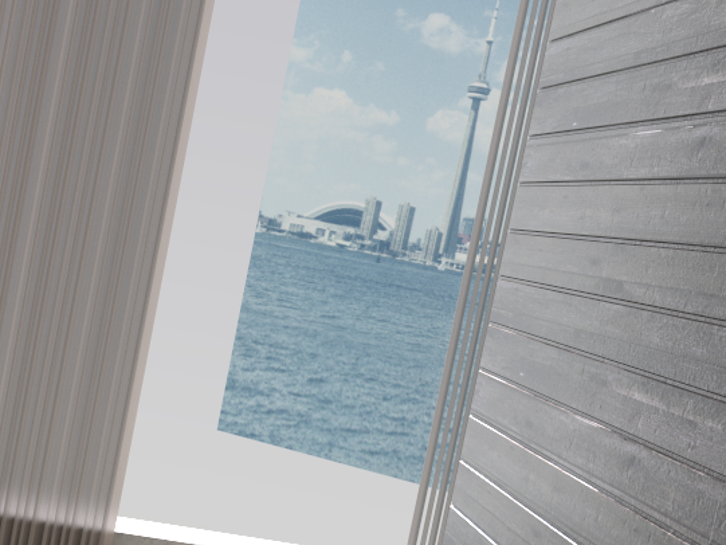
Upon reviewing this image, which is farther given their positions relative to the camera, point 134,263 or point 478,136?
point 478,136

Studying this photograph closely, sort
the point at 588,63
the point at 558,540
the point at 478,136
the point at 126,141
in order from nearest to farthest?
1. the point at 558,540
2. the point at 588,63
3. the point at 126,141
4. the point at 478,136

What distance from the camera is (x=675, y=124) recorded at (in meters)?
2.45

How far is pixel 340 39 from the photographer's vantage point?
112 feet

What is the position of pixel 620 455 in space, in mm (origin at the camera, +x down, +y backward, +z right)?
(361, -2396, 503)

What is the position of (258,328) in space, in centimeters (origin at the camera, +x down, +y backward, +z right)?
(163, -3467, -307)

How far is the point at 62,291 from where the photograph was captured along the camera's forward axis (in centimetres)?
346

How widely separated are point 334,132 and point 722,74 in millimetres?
32154

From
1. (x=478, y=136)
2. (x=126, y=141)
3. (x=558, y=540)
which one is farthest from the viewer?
(x=478, y=136)

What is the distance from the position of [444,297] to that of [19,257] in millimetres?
29885

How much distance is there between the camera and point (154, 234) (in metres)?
3.52

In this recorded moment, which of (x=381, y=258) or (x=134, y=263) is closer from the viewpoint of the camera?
(x=134, y=263)

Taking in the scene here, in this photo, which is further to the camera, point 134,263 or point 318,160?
point 318,160

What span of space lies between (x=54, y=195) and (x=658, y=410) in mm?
1901

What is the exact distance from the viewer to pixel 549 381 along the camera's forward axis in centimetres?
280

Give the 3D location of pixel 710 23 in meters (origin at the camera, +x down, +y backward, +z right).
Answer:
(-0.48, -2.40, 0.66)

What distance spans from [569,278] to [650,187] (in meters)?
0.37

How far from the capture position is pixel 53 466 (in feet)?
11.5

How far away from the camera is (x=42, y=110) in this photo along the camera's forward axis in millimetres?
3411

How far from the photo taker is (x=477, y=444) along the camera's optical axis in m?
3.16

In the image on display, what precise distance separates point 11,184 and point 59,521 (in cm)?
102

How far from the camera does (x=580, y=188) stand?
284 centimetres

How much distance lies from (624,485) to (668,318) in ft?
1.09
